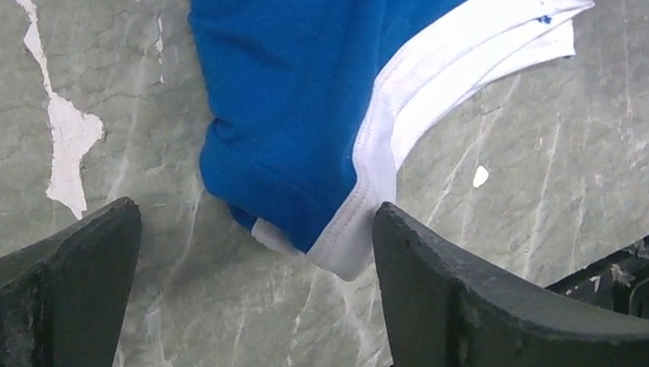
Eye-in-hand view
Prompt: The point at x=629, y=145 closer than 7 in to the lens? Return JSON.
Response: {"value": false}

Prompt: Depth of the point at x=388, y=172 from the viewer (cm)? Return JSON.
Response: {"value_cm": 17.9}

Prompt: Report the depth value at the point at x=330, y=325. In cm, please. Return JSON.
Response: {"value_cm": 21.3}

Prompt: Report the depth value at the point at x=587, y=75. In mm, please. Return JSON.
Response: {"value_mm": 272}

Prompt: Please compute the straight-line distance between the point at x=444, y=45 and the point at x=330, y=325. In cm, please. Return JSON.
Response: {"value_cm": 12.2}

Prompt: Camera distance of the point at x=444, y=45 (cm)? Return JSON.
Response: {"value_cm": 20.3}

